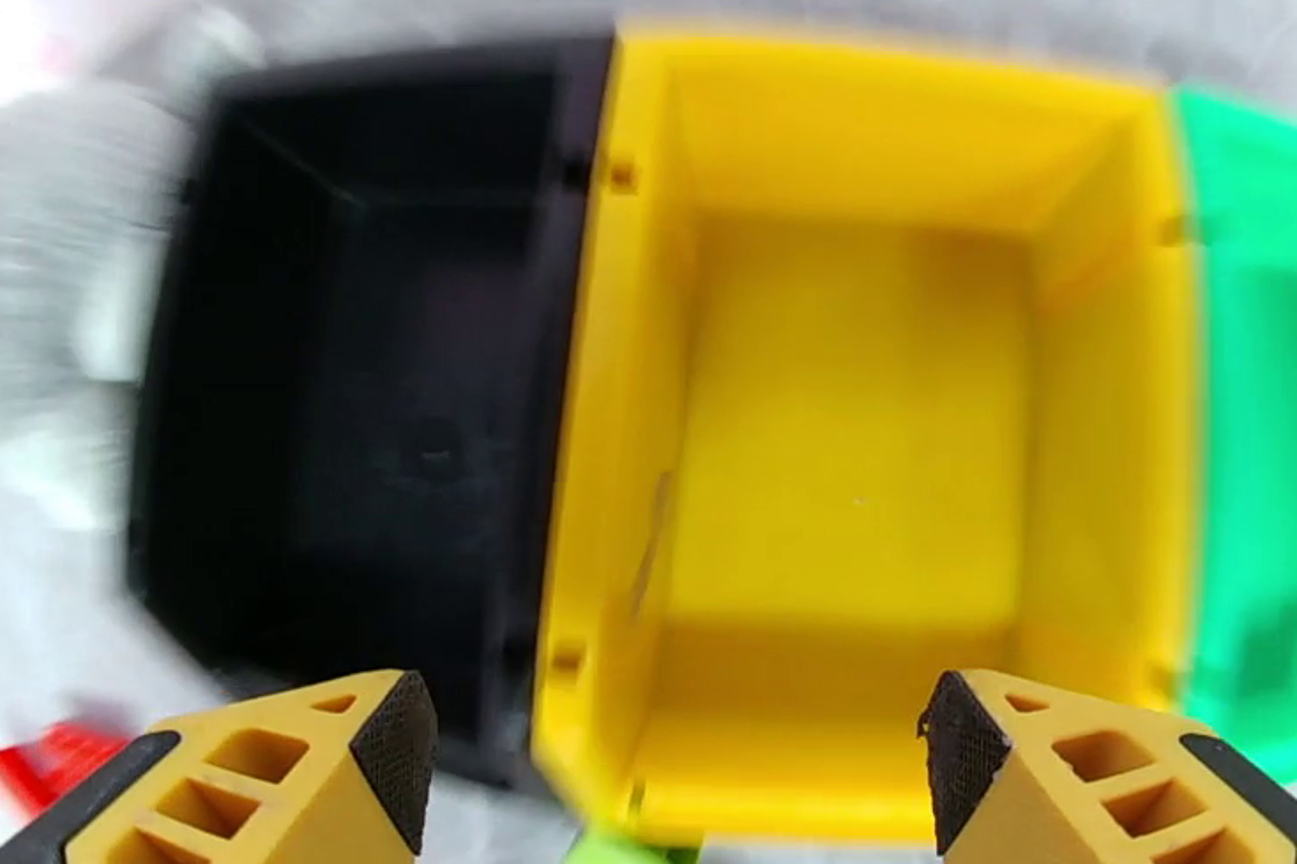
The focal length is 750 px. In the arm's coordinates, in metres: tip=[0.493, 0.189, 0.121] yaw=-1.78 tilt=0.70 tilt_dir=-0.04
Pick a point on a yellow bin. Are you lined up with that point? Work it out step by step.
Yellow bin: pixel (882, 435)
Where the gripper would land, going straight down: (736, 611)
Offset right in the picture ≈ 0.041 m
Offset up in the picture ≈ 0.047 m
Picture right, in the arm's axes = (cos(yaw), sin(yaw)) = (cos(-1.78), sin(-1.78)) = (-0.208, -0.978)
Picture up, in the arm's axes = (-sin(yaw), cos(yaw)) = (0.978, -0.208)
Move = offset right × picture right + offset up × picture up = 0.041 × (-0.208, -0.978) + 0.047 × (0.978, -0.208) = (0.037, -0.050) m
Goal = tip + move = (0.493, 0.189) + (0.037, -0.050) = (0.530, 0.139) m
Distance to move = √(0.037² + (-0.050)²) = 0.062 m
Lined up (within 0.02 m)? 0.062 ≥ 0.02, so no
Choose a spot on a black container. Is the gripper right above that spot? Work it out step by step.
Black container: pixel (356, 380)
Where the gripper would land, going straight down: (736, 611)
Offset right in the picture ≈ -0.116 m
Offset up in the picture ≈ 0.065 m
Picture right, in the arm's axes = (cos(yaw), sin(yaw)) = (cos(-1.78), sin(-1.78)) = (-0.208, -0.978)
Picture up, in the arm's axes = (-sin(yaw), cos(yaw)) = (0.978, -0.208)
Move = offset right × picture right + offset up × picture up = -0.116 × (-0.208, -0.978) + 0.065 × (0.978, -0.208) = (0.088, 0.100) m
Goal = tip + move = (0.493, 0.189) + (0.088, 0.100) = (0.581, 0.289) m
Distance to move = √(0.088² + 0.100²) = 0.133 m
Lined up (within 0.02 m)? 0.133 ≥ 0.02, so no
